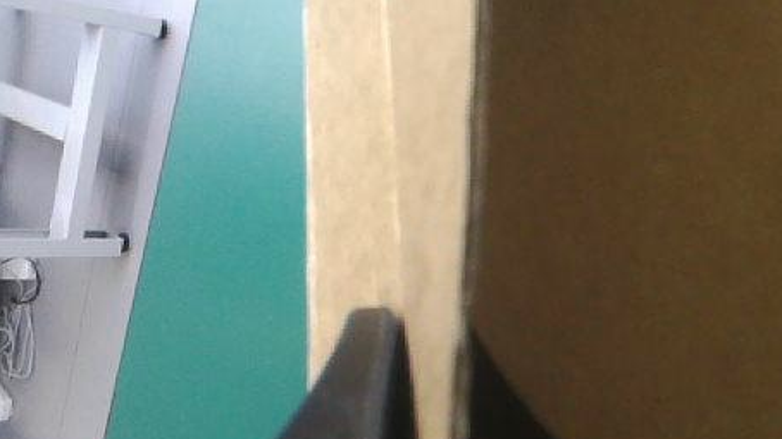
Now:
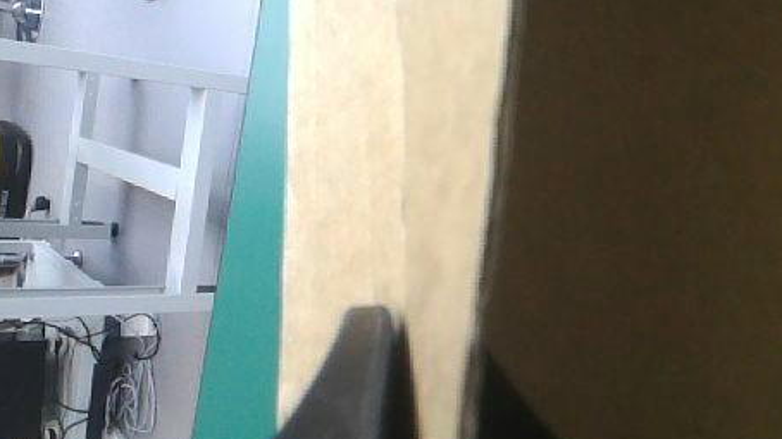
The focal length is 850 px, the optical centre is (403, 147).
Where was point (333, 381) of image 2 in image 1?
on the gripper
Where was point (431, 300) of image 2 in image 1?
moved
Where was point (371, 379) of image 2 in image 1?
on the gripper
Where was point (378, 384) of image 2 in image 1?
on the gripper
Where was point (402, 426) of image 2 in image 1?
on the gripper
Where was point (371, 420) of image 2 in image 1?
on the gripper
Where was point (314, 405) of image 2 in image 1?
on the gripper
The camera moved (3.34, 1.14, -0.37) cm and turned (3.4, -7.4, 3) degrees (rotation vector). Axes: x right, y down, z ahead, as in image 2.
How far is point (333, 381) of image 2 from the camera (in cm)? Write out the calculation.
Match in image 1: it moves with the camera, so can't triangulate
Depth ~ 9.5 cm
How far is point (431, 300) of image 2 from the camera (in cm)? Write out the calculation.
Match in image 1: it moved, so can't triangulate
Depth ~ 9.0 cm
